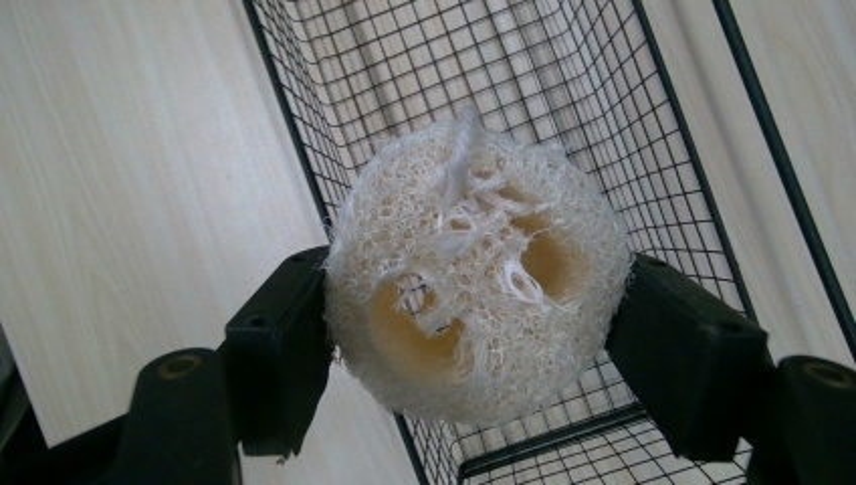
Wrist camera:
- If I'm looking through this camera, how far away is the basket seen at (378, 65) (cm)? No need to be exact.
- 26 cm
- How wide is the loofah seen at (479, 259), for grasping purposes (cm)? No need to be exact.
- 5 cm
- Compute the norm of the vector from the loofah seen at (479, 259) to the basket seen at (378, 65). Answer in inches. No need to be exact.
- 9 in
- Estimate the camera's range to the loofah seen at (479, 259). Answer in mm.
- 70 mm
